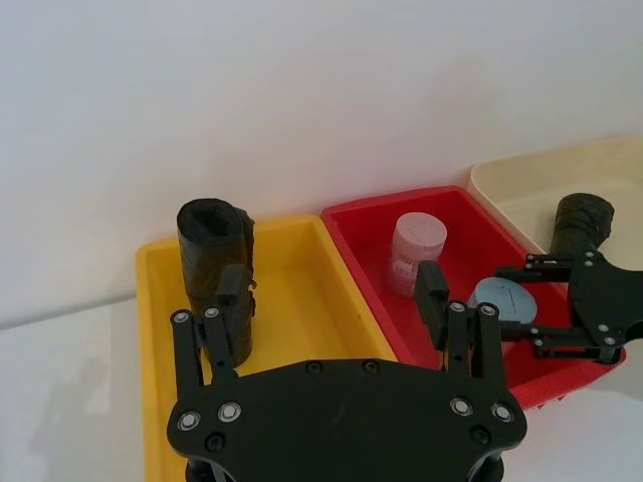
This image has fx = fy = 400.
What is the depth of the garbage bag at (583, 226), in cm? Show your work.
Physical size ~ 6.8 cm
Endpoints: (555, 222), (609, 230)
Size in pixels = sqrt((609 - 555)**2 + (230 - 222)**2) = 55 px
Depth = focal length * physical size / size in pixels = 400 * 6.8 / 55 = 49.5 cm
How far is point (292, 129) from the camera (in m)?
0.356
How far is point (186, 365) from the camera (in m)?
0.138
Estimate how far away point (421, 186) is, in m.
0.490
